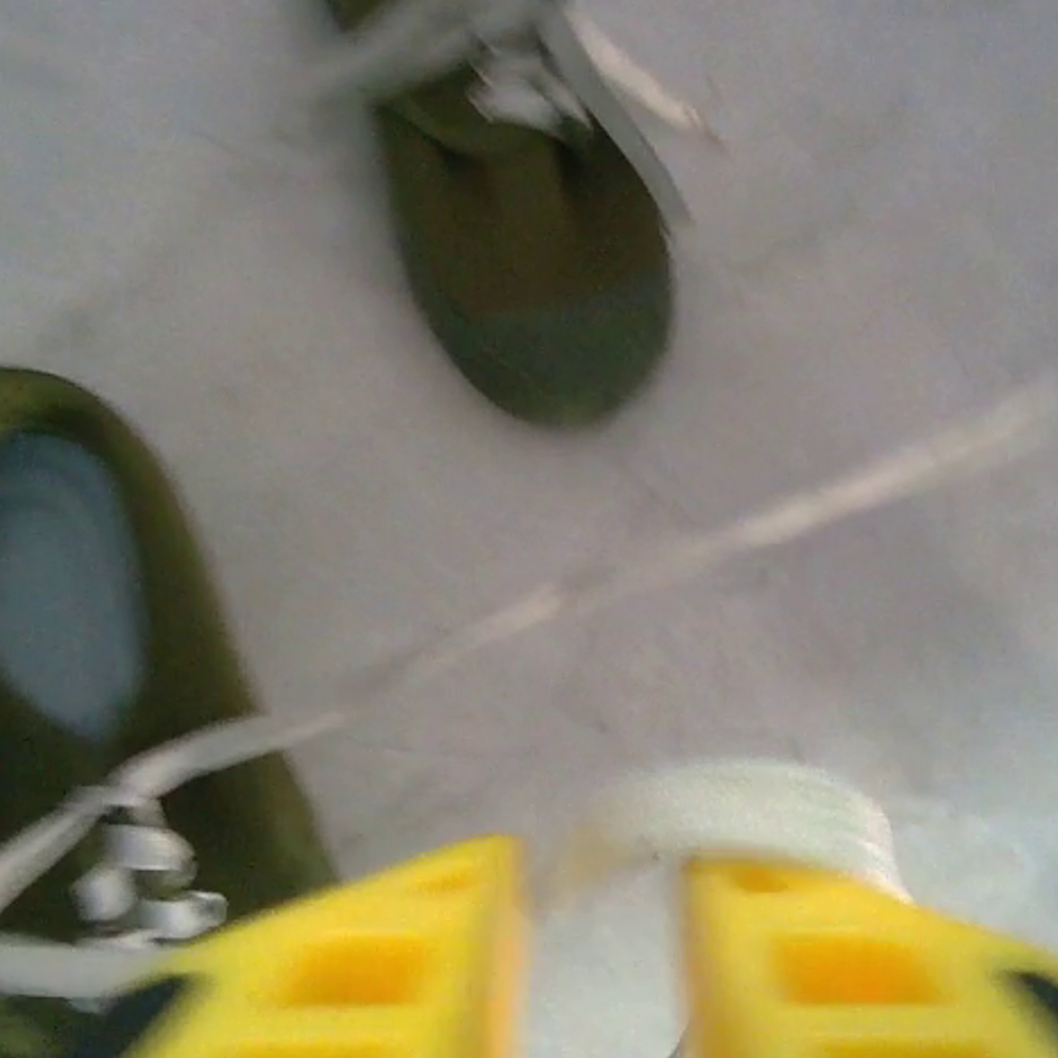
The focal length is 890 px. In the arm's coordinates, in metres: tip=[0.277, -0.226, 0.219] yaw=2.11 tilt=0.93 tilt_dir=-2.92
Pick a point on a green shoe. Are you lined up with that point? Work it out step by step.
Green shoe: pixel (529, 216)
Spot straight below the gripper: (346, 914)
Offset right in the image ≈ 0.031 m
Offset up in the image ≈ 0.219 m
Image right, in the arm's axes = (cos(yaw), sin(yaw)) = (cos(2.11), sin(2.11)) = (-0.513, 0.858)
Image up, in the arm's axes = (-sin(yaw), cos(yaw)) = (-0.858, -0.513)
Move = offset right × image right + offset up × image up = 0.031 × (-0.513, 0.858) + 0.219 × (-0.858, -0.513) = (-0.204, -0.086) m
Target = tip + move = (0.277, -0.226) + (-0.204, -0.086) = (0.073, -0.312) m
Distance to move = √((-0.204)² + (-0.086)²) = 0.221 m
Lined up (within 0.02 m)? 0.221 ≥ 0.02, so no
